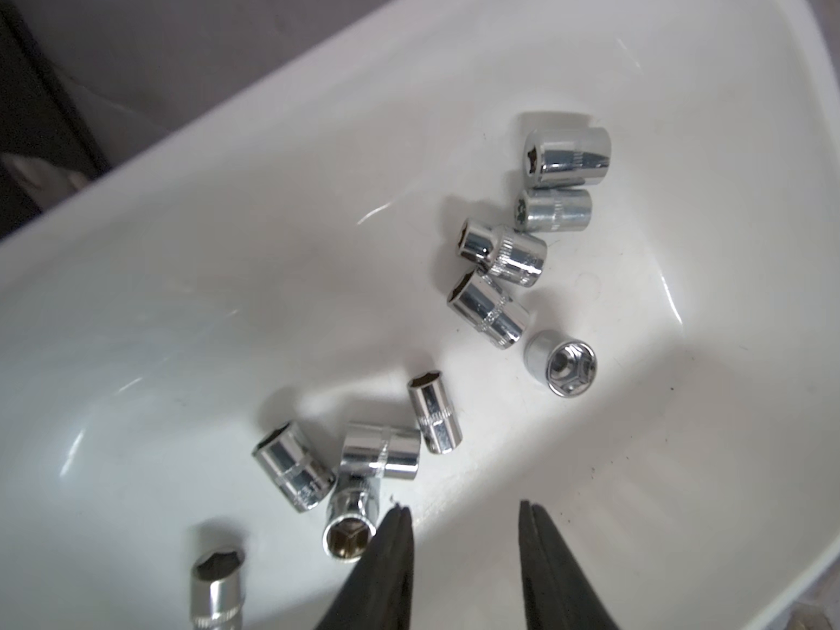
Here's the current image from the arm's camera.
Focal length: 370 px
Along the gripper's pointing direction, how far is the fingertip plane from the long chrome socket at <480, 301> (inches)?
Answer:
2 inches more.
